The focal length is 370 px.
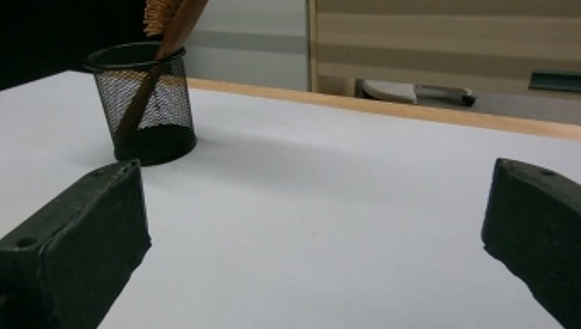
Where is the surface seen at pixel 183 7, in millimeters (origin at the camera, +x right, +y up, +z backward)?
(-87, 128, -294)

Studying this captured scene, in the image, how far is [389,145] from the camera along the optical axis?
1.190ft

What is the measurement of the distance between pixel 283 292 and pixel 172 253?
81 mm

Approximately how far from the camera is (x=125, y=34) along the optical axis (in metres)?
1.46

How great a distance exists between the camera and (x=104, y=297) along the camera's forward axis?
7.5 cm

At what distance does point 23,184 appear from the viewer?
0.33m

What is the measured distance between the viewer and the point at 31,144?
1.314 feet

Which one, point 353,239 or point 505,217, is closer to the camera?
point 505,217

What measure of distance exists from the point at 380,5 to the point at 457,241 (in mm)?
1267

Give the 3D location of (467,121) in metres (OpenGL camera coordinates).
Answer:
(0.216, 0.052, -0.454)

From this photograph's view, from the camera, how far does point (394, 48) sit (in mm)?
1386

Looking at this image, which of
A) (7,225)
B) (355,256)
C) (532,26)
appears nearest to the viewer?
(355,256)

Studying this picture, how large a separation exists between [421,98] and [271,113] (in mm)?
1755

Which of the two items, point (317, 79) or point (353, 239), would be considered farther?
point (317, 79)

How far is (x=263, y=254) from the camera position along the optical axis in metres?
0.24

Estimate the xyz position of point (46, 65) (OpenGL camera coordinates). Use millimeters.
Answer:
(-956, 388, -1407)

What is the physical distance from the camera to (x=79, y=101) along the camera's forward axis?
0.52m

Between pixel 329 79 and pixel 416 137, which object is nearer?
pixel 416 137

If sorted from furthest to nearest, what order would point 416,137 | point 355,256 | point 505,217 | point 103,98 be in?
point 416,137, point 103,98, point 355,256, point 505,217

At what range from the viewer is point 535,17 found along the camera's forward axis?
3.731ft

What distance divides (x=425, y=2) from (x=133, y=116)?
1226 millimetres

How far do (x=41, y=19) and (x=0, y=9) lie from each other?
0.13 meters

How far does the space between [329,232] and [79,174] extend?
0.24 metres
